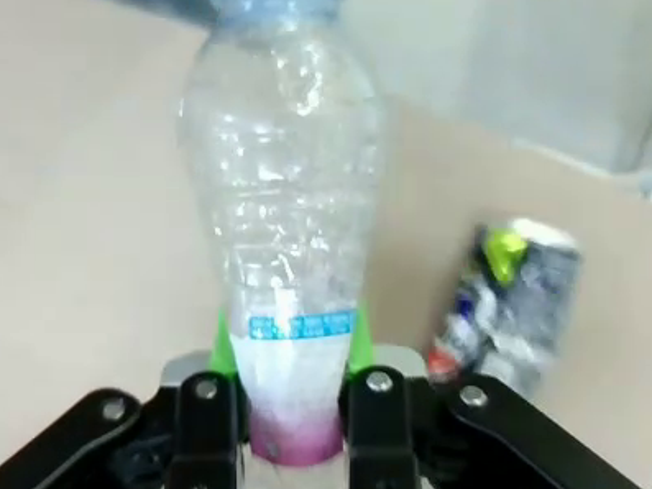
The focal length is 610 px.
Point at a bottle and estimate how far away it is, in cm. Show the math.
Pixel: (283, 117)
Edges: (201, 208), (381, 167)
Size in pixels = sqrt((381 - 201)^2 + (208 - 167)^2) = 185 px
Physical size: about 3.7 cm
Distance from the camera = focal length * physical size / size in pixels = 610 * 3.7 / 185 = 12.2 cm
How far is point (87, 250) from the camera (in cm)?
30.6
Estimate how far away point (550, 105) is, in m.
1.125
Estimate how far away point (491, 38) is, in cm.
115.2
